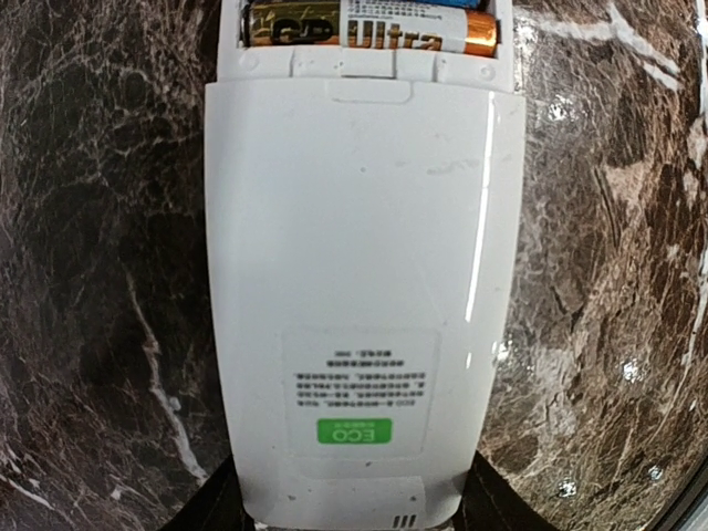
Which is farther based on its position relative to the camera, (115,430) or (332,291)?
(115,430)

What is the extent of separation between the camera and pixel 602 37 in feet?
0.216

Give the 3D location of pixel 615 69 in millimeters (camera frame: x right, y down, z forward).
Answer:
(67, -49, 68)

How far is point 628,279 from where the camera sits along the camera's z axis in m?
0.084

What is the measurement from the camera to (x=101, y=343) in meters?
0.085

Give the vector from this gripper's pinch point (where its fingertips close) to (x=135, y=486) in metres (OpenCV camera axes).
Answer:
(-0.073, 0.020, 0.008)

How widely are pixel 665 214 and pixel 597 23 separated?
5.4cm

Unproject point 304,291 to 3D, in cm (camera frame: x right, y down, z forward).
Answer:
(-0.7, 0.4, 6.2)

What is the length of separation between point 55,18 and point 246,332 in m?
0.091

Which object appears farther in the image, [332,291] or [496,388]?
[496,388]

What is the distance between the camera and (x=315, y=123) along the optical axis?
0.055 metres

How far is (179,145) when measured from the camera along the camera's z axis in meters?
0.072

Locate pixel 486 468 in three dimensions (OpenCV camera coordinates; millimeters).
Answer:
(34, 48, 77)

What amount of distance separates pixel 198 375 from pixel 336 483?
0.139 feet

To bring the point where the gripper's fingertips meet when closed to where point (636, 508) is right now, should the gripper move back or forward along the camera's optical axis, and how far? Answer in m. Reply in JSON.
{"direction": "forward", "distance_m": 0.027}

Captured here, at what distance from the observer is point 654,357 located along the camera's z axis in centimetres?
9.2

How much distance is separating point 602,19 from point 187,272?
11.7cm

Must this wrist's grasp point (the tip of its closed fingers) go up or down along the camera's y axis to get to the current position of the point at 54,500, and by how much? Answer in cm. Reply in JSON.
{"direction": "down", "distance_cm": 4.5}

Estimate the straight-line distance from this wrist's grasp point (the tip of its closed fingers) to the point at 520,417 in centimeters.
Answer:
4.9

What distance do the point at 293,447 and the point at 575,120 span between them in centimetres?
9.5

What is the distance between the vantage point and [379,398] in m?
0.068

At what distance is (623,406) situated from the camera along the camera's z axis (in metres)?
0.097

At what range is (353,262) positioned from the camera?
61 millimetres

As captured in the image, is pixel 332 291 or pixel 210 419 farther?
pixel 210 419

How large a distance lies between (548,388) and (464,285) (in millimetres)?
57
